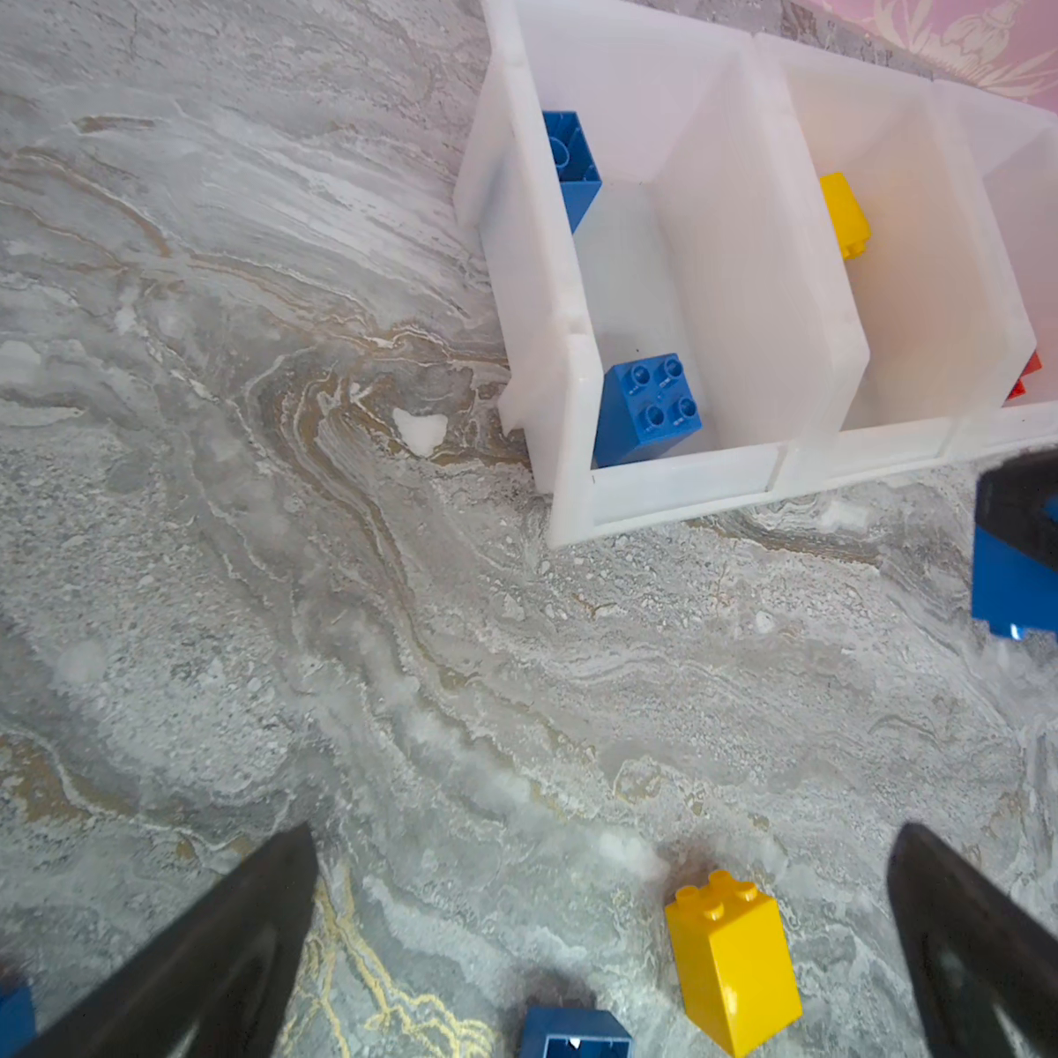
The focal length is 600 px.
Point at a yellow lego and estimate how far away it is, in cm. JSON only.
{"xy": [723, 920], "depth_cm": 21.6}
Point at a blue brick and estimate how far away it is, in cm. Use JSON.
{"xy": [582, 163], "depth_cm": 24.8}
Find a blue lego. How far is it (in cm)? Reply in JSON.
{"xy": [1023, 597], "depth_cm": 16.3}
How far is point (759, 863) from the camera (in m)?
0.259
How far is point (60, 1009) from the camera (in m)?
0.161
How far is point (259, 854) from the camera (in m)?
0.084
